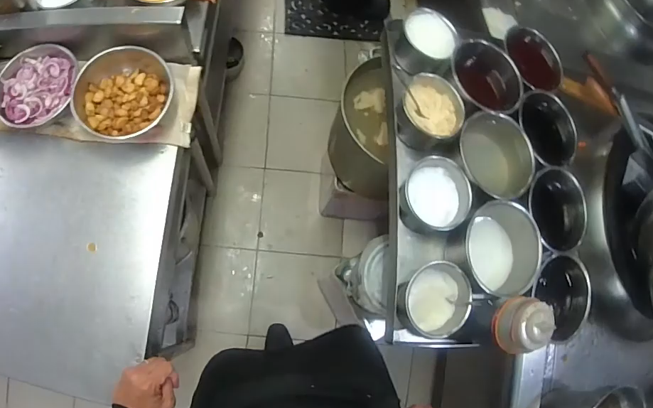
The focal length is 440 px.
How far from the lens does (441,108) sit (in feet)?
2.580

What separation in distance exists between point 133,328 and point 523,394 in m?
0.744

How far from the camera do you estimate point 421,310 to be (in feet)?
2.309

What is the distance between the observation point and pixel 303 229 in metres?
1.623

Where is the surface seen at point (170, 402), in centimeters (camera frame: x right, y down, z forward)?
(-21.3, 29.5, 56.4)

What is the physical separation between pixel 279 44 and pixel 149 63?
119.0cm

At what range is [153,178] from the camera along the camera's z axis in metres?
0.683

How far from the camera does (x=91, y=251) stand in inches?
24.99

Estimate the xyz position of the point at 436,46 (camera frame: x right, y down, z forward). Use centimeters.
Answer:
(22.2, -29.0, 77.9)

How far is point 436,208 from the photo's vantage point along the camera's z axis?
0.745 metres

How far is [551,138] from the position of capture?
33.11 inches

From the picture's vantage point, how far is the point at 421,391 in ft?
4.909

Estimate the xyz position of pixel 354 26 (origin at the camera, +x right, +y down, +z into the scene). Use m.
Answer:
(0.157, -0.766, 1.817)

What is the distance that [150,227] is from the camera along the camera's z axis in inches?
25.92
